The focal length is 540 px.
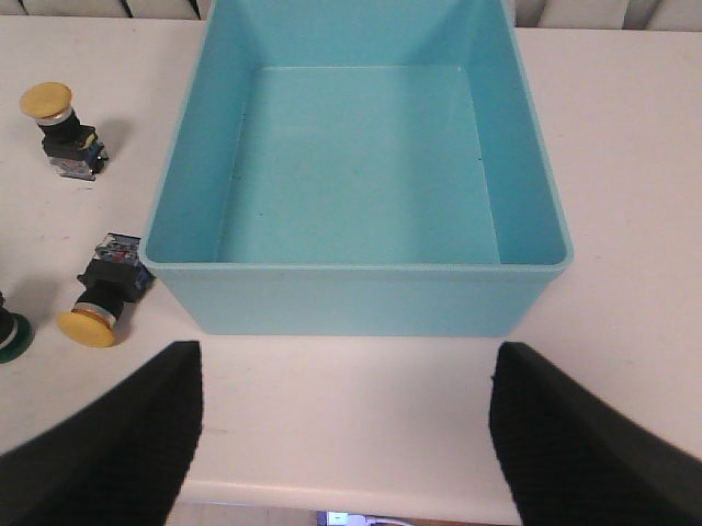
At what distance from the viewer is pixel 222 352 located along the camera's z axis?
0.37 metres

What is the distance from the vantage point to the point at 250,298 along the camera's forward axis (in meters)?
0.32

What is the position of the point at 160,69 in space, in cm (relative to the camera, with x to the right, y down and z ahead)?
(-20.0, -18.7, 55.6)

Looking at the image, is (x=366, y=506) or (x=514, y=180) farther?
(x=514, y=180)

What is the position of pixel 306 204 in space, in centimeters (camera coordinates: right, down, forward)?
(-4.0, -3.8, 43.8)

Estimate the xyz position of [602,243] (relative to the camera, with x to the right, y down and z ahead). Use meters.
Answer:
(0.192, -0.006, 0.419)

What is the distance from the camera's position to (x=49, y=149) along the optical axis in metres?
0.44

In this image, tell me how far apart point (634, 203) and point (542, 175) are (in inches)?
6.36

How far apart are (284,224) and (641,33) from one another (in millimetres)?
438

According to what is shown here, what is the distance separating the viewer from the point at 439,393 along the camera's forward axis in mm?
349

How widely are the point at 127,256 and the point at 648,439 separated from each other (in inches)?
14.53

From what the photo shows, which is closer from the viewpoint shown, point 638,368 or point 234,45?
point 638,368

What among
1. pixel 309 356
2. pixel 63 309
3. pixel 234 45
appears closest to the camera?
pixel 309 356

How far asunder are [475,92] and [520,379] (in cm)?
43.3

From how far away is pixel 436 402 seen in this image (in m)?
0.35

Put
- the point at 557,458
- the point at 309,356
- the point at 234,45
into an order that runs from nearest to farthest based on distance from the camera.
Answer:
the point at 557,458 → the point at 309,356 → the point at 234,45

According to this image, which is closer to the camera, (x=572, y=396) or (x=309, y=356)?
(x=572, y=396)

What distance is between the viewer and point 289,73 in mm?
533

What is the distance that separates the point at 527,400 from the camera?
0.10 meters

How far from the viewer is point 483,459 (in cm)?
32.5

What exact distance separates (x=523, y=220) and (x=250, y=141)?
0.25 meters

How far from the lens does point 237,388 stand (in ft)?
1.17
